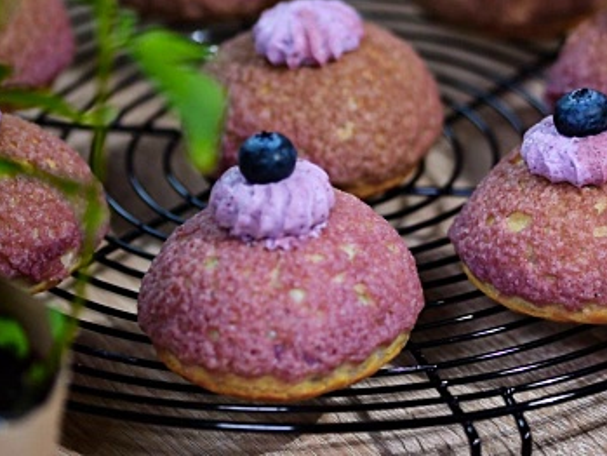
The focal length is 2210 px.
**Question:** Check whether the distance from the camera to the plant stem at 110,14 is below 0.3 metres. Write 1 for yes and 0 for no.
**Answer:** 0

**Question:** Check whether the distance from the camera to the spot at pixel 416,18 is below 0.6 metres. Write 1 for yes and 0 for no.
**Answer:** 0

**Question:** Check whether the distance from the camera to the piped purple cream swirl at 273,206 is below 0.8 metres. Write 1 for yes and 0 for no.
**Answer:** 1

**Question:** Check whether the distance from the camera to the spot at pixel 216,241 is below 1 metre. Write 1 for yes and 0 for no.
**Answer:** 1

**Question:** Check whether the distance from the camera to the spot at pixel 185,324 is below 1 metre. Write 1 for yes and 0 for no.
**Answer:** 1

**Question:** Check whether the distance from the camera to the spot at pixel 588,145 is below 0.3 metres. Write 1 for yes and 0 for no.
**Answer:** 0

